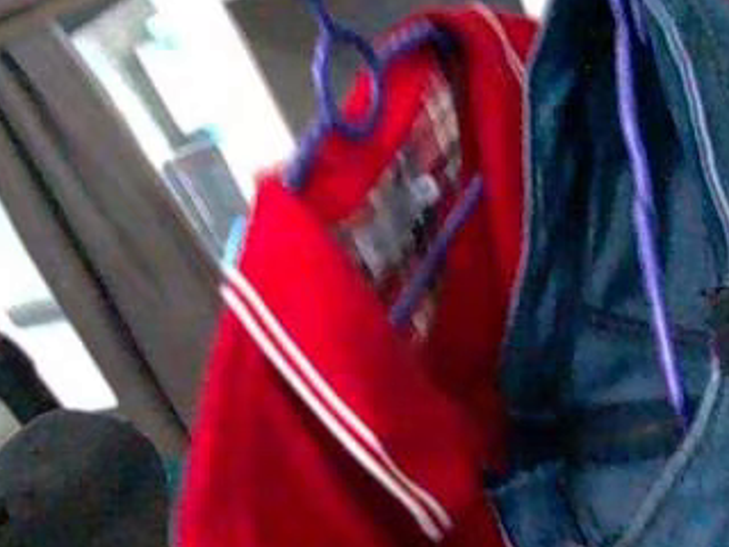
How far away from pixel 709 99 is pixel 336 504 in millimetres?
173

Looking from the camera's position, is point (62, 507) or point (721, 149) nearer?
point (62, 507)

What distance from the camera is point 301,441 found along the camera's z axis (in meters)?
0.313

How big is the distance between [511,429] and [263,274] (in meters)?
0.124

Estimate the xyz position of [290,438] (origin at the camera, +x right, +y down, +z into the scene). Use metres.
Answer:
(-0.025, 0.056, 0.312)

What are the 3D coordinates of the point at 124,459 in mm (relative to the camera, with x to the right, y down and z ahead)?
(-24, 18, 91)

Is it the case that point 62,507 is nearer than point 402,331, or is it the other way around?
point 62,507

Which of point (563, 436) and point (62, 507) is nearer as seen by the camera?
point (62, 507)

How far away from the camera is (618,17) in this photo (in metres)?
0.276

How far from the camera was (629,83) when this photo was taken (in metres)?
0.282

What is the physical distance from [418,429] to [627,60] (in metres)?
0.136

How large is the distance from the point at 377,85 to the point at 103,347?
3.264 feet

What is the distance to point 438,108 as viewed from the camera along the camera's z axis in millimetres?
383

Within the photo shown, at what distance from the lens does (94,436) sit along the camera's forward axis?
0.090 m

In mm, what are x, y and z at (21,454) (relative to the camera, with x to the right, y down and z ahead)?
(-31, 17, 85)

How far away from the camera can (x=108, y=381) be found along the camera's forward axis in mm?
1289

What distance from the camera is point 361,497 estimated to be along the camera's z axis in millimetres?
313

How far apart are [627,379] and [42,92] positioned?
90.5 cm

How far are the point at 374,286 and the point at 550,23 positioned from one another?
11.0cm

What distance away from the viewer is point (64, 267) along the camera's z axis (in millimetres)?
1213

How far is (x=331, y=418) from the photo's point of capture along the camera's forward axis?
11.84 inches
